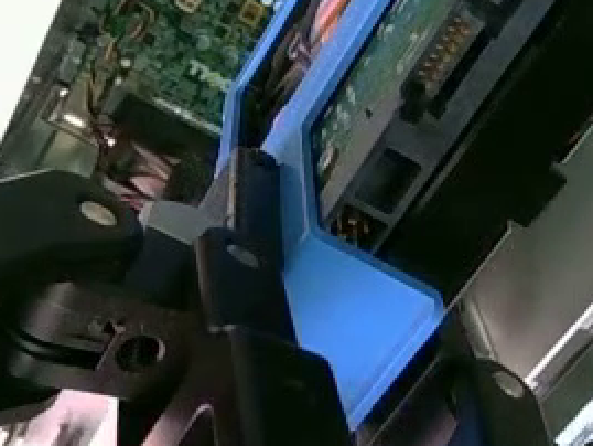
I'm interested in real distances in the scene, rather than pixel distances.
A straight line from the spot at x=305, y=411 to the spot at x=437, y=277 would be 0.055 m long.
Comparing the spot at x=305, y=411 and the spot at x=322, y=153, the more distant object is the spot at x=322, y=153.
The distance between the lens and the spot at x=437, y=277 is 0.139 m.
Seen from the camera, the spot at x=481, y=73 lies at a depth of 0.127 m.
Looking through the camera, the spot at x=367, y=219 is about 0.137 m away.
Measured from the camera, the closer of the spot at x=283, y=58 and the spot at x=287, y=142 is the spot at x=287, y=142.
